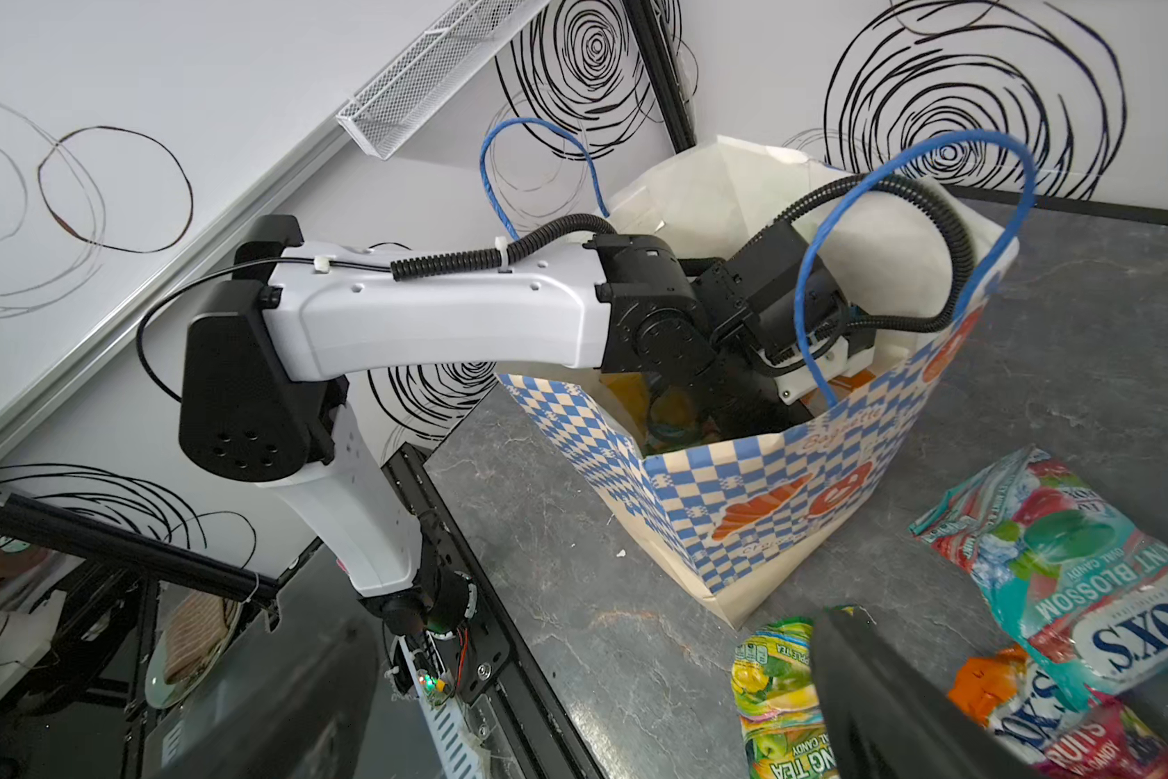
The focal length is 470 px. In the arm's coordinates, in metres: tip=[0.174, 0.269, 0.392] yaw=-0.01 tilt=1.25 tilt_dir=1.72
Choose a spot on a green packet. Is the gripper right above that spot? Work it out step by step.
Green packet: at (788, 755)
Where the gripper would land: (806, 766)
Error right in the image ≈ -0.009 m
Error up in the image ≈ 0.006 m
Image right, in the arm's axes = (cos(yaw), sin(yaw)) = (cos(-0.01), sin(-0.01)) = (1.000, -0.010)
Image up, in the arm's axes = (-sin(yaw), cos(yaw)) = (0.010, 1.000)
Move = error right × image right + error up × image up = -0.009 × (1.000, -0.010) + 0.006 × (0.010, 1.000) = (-0.009, 0.006) m
Goal = tip + move = (0.174, 0.269) + (-0.009, 0.006) = (0.165, 0.275) m
Distance to move = √((-0.009)² + 0.006²) = 0.011 m
Lined up (within 0.02 m)? 0.011 < 0.02, so yes
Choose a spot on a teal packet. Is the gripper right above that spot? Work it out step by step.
Teal packet: at (1103, 601)
Where the gripper would land: (806, 766)
Error right in the image ≈ 0.205 m
Error up in the image ≈ 0.068 m
Image right, in the arm's axes = (cos(yaw), sin(yaw)) = (cos(-0.01), sin(-0.01)) = (1.000, -0.010)
Image up, in the arm's axes = (-sin(yaw), cos(yaw)) = (0.010, 1.000)
Move = error right × image right + error up × image up = 0.205 × (1.000, -0.010) + 0.068 × (0.010, 1.000) = (0.206, 0.066) m
Goal = tip + move = (0.174, 0.269) + (0.206, 0.066) = (0.380, 0.335) m
Distance to move = √(0.206² + 0.066²) = 0.216 m
Lined up (within 0.02 m)? 0.216 ≥ 0.02, so no
